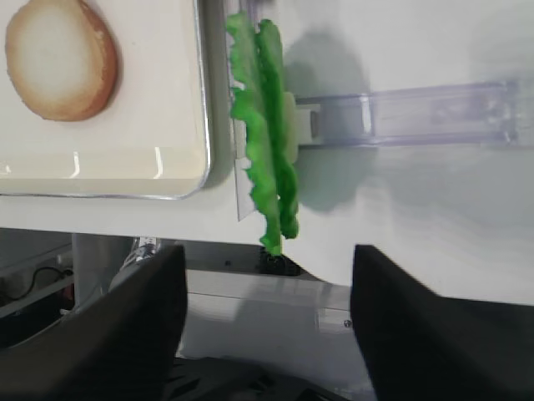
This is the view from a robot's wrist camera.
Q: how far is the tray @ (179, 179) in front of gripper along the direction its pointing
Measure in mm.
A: 186
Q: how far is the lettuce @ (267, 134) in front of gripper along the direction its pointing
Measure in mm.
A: 51
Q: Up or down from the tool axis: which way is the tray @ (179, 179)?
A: down
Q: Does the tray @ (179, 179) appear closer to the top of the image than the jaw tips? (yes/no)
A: Yes.
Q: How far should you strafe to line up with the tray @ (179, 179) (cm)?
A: 6.7 left
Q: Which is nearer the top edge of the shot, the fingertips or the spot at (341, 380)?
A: The fingertips.
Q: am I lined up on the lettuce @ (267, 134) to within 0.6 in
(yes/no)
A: No.
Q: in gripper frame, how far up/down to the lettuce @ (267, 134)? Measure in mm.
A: 29 up
